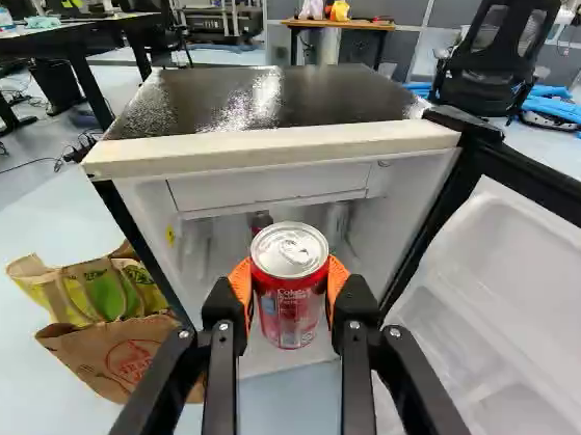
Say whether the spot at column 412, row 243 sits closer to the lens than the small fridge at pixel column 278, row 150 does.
nope

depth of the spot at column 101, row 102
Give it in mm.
1772

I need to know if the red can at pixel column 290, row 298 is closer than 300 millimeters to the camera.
yep

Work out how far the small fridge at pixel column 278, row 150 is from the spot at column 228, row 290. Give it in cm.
17.5

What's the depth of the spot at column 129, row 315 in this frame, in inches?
34.9

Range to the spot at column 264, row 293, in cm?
17.8

